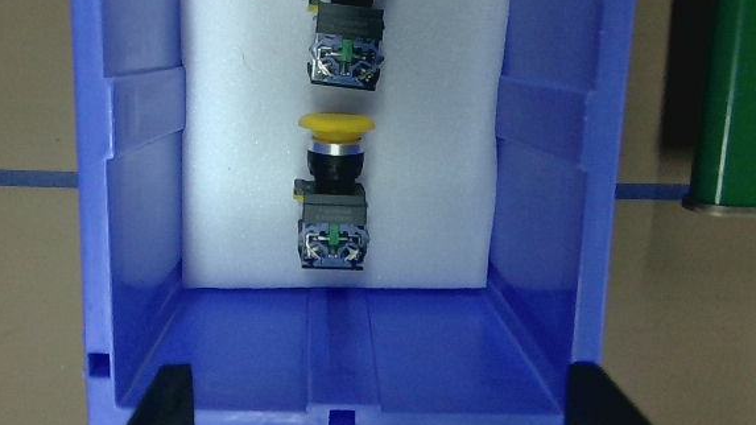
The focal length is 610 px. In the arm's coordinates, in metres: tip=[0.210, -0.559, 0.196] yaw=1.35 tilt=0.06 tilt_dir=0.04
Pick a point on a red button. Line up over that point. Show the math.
Red button: pixel (347, 4)
Where the gripper would land: (357, 222)
Gap right in the picture ≈ -0.004 m
Gap up in the picture ≈ 0.107 m
Picture right, in the arm's axes = (cos(yaw), sin(yaw)) = (cos(1.35), sin(1.35)) = (0.219, 0.976)
Picture up, in the arm's axes = (-sin(yaw), cos(yaw)) = (-0.976, 0.219)
Move = gap right * picture right + gap up * picture up = -0.004 * (0.219, 0.976) + 0.107 * (-0.976, 0.219) = (-0.105, 0.020) m
Goal = tip + move = (0.210, -0.559) + (-0.105, 0.020) = (0.105, -0.539) m
Length of the move = sqrt((-0.105)^2 + 0.020^2) = 0.107 m
Lined up to begin with (within 0.02 m)? 0.107 >= 0.02, so no
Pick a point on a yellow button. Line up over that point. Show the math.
Yellow button: pixel (334, 194)
Where the gripper would land: (357, 222)
Gap right in the picture ≈ -0.011 m
Gap up in the picture ≈ 0.014 m
Picture right, in the arm's axes = (cos(yaw), sin(yaw)) = (cos(1.35), sin(1.35)) = (0.219, 0.976)
Picture up, in the arm's axes = (-sin(yaw), cos(yaw)) = (-0.976, 0.219)
Move = gap right * picture right + gap up * picture up = -0.011 * (0.219, 0.976) + 0.014 * (-0.976, 0.219) = (-0.016, -0.008) m
Goal = tip + move = (0.210, -0.559) + (-0.016, -0.008) = (0.194, -0.567) m
Length of the move = sqrt((-0.016)^2 + (-0.008)^2) = 0.018 m
Lined up to begin with (within 0.02 m)? 0.018 < 0.02, so yes
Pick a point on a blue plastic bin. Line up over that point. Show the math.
Blue plastic bin: pixel (129, 103)
Where the gripper would land: (357, 222)
Gap right in the picture ≈ -0.095 m
Gap up in the picture ≈ 0.064 m
Picture right, in the arm's axes = (cos(yaw), sin(yaw)) = (cos(1.35), sin(1.35)) = (0.219, 0.976)
Picture up, in the arm's axes = (-sin(yaw), cos(yaw)) = (-0.976, 0.219)
Move = gap right * picture right + gap up * picture up = -0.095 * (0.219, 0.976) + 0.064 * (-0.976, 0.219) = (-0.083, -0.079) m
Goal = tip + move = (0.210, -0.559) + (-0.083, -0.079) = (0.127, -0.638) m
Length of the move = sqrt((-0.083)^2 + (-0.079)^2) = 0.115 m
Lined up to begin with (within 0.02 m)? 0.115 >= 0.02, so no
